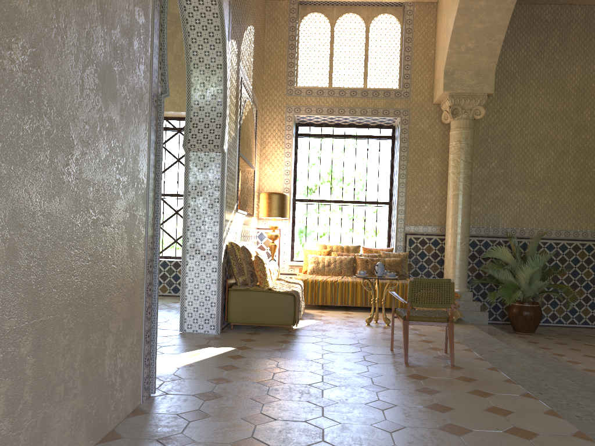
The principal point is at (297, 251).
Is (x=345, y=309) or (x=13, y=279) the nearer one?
(x=13, y=279)

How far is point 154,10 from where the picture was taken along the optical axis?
500 centimetres

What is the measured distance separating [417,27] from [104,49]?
37.5 ft

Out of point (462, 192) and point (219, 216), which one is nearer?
point (219, 216)

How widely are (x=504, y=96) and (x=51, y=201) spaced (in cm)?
1283

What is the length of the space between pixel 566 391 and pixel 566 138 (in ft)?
30.7

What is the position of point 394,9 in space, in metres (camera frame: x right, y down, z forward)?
(2.59, -6.47, 13.71)

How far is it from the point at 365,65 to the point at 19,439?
12852mm

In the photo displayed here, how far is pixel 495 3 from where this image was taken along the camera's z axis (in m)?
11.1

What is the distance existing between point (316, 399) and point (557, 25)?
496 inches

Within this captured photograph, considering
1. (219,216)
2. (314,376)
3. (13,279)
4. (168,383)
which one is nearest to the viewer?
(13,279)

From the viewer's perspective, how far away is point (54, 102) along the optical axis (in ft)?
10.7

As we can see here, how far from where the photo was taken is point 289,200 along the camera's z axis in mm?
13704

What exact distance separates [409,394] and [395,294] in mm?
2333

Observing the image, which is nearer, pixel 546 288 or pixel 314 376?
pixel 314 376

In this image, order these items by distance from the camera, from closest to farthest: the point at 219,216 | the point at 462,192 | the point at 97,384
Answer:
the point at 97,384
the point at 219,216
the point at 462,192

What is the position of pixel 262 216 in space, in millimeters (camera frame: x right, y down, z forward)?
(-854, -875, 12707)

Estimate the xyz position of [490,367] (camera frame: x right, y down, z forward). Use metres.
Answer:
(2.67, 1.61, 7.12)

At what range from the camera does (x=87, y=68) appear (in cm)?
367

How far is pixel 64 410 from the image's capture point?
352 centimetres

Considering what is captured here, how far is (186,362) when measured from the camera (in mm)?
6799

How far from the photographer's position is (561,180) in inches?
526

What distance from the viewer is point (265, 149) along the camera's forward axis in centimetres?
1371
